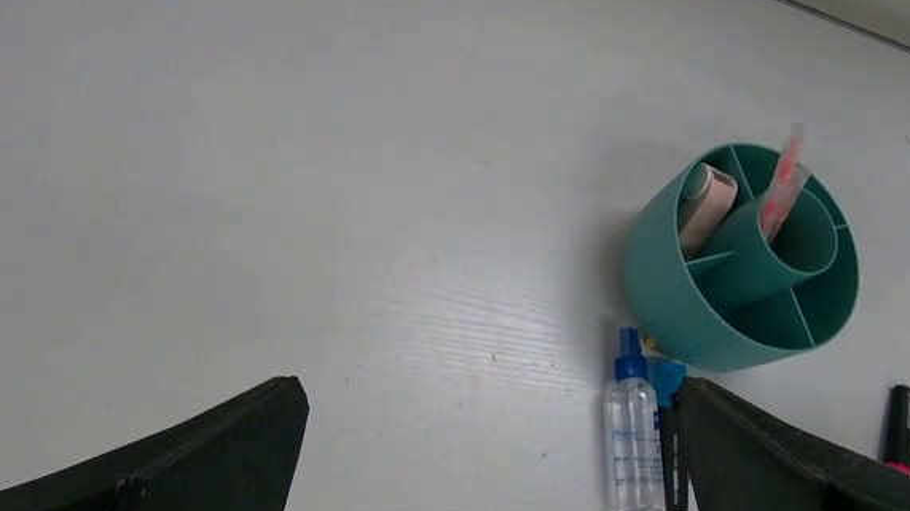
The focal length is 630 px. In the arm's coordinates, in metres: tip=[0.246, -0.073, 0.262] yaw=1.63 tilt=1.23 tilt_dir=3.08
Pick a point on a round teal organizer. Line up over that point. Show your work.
Round teal organizer: at (745, 304)
Where the gripper would land: (372, 478)
Offset right in the picture: about 0.245 m
Offset up in the picture: about 0.120 m
Picture right, in the arm's axes = (cos(yaw), sin(yaw)) = (cos(1.63), sin(1.63)) = (-0.059, 0.998)
Picture up, in the arm's axes = (-sin(yaw), cos(yaw)) = (-0.998, -0.059)
Move = offset right * picture right + offset up * picture up = 0.245 * (-0.059, 0.998) + 0.120 * (-0.998, -0.059) = (-0.134, 0.237) m
Goal = tip + move = (0.246, -0.073) + (-0.134, 0.237) = (0.112, 0.164) m
Length of the move = sqrt((-0.134)^2 + 0.237^2) = 0.272 m
Lined up already (within 0.02 m)? 0.272 >= 0.02, so no
